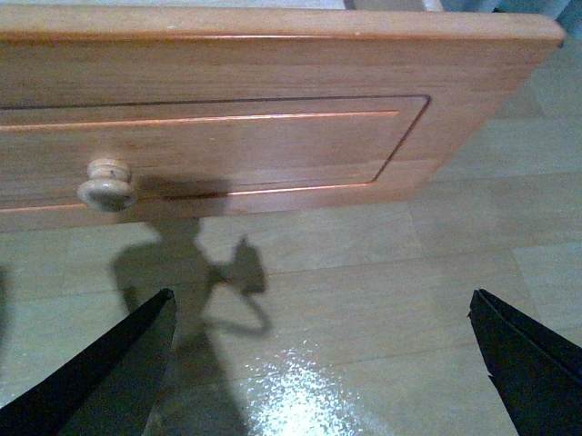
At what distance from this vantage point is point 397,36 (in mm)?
127

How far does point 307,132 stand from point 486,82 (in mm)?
83

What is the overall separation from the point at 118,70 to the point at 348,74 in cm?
8.3

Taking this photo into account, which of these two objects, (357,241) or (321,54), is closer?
(321,54)

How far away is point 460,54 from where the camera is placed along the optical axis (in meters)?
0.140

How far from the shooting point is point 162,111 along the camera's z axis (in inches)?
5.76

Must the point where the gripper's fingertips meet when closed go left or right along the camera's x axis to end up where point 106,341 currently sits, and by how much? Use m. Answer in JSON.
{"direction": "left", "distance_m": 0.047}

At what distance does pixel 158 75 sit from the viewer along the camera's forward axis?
12.7cm

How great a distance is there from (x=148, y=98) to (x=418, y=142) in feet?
0.469

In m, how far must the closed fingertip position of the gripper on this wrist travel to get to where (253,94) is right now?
0.089

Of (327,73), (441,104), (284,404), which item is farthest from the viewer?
(284,404)

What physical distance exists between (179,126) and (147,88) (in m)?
0.027

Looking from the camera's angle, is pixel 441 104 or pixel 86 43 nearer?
pixel 86 43

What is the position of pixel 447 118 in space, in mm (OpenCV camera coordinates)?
(80, -53, 185)

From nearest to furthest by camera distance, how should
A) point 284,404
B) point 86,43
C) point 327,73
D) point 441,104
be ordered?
point 86,43
point 327,73
point 441,104
point 284,404

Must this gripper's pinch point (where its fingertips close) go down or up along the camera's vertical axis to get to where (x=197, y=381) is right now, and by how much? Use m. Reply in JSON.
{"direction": "down", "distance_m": 0.183}

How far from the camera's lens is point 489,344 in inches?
3.61

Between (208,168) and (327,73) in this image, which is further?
(208,168)

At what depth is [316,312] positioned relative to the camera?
51.5 centimetres

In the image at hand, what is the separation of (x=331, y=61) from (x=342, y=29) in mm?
13

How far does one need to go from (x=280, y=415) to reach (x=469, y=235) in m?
0.408

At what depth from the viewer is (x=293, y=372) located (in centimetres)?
47.8

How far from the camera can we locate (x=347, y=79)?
0.472 ft

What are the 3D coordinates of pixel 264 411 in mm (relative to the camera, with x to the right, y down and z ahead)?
(-34, 240, 456)

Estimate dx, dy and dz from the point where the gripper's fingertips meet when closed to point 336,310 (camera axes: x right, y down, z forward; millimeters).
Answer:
(58, 104, 420)

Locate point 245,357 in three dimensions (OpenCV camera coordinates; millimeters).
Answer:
(-61, 180, 479)

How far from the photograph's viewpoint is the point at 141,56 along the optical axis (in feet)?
0.387
